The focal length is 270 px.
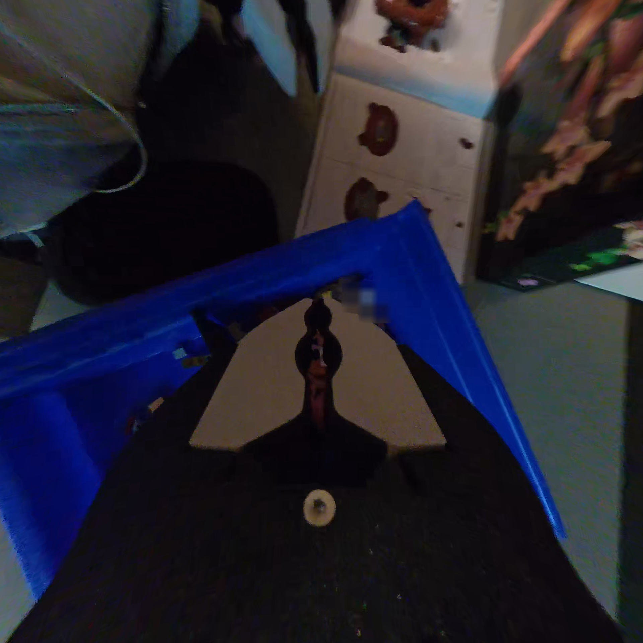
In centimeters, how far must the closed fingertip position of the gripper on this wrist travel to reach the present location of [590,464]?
33.6

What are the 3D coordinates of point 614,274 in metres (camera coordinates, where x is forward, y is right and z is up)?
(0.296, 0.321, 0.052)

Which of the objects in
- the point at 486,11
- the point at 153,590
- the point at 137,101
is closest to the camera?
the point at 153,590

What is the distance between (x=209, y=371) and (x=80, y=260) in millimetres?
214

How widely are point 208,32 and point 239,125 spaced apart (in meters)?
0.10

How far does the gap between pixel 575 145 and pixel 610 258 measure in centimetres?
8.6

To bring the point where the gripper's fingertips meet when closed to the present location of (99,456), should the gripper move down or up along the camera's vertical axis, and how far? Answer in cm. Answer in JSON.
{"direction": "down", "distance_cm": 11.4}

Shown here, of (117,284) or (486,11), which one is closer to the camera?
(117,284)

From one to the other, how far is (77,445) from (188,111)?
305 mm

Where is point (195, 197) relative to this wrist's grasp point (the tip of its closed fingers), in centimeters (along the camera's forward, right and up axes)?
(9.1, -10.8, 9.8)

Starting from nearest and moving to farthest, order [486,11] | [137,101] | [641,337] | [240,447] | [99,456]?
[240,447]
[99,456]
[137,101]
[641,337]
[486,11]

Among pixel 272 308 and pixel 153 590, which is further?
pixel 272 308

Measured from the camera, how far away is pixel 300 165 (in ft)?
0.88

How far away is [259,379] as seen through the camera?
81 mm

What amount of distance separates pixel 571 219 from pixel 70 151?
1.112 ft

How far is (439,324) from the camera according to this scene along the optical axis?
18.0cm

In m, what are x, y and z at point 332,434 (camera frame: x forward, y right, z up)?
(0.073, 0.003, -0.030)

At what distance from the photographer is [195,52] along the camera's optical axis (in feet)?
0.88

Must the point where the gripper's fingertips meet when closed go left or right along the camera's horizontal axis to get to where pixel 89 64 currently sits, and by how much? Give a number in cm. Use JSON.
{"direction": "left", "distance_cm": 13.6}

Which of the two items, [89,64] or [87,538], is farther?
[89,64]

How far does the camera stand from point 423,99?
0.30m

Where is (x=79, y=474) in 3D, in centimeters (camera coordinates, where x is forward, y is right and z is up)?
(19.3, -17.3, -11.0)

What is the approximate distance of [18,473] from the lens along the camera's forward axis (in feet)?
0.53

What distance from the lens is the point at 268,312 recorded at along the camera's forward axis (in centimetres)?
22.7

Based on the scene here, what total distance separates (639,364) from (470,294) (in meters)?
0.21

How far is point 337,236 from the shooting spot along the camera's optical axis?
5.96 inches

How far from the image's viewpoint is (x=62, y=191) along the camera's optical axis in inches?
7.63
